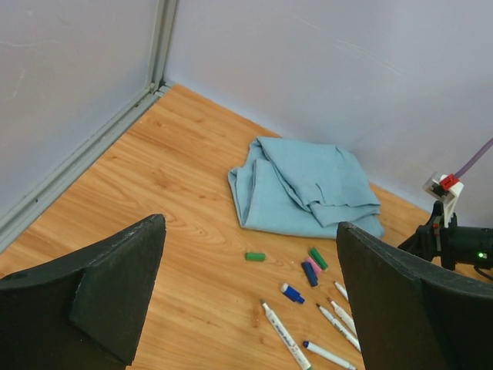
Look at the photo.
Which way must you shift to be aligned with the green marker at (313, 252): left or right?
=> Right
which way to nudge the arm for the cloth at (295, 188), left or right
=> Right
